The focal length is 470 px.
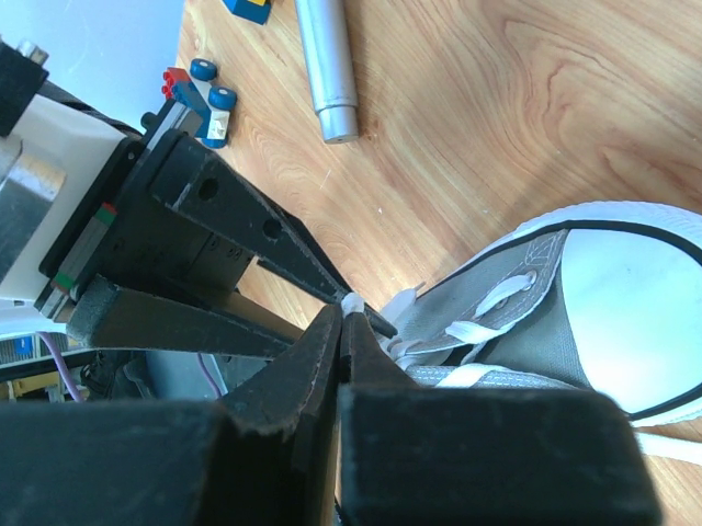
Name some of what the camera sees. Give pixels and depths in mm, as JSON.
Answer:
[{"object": "small toy car", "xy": [203, 92], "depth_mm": 505}]

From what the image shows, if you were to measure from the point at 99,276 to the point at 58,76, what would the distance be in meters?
0.63

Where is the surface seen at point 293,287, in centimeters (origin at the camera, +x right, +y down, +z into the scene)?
(-5.3, 2.3, 43.9)

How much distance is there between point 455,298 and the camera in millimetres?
234

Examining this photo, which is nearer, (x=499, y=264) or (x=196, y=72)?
(x=499, y=264)

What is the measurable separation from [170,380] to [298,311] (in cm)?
48.3

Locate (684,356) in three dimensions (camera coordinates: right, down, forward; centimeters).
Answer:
(10.6, 3.0, 14.5)

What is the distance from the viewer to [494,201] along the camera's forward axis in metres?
0.25

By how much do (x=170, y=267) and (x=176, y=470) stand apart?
0.16 metres

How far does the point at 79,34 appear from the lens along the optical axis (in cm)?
60.7

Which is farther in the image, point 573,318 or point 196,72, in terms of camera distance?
point 196,72

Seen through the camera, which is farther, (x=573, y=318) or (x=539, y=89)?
(x=539, y=89)

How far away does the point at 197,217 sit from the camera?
15.2 centimetres

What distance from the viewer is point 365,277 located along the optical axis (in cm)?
34.8

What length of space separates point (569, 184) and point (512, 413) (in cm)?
20.8

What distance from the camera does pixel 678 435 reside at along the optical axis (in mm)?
188

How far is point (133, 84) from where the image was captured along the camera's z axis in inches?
27.04

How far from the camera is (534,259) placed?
0.634 feet
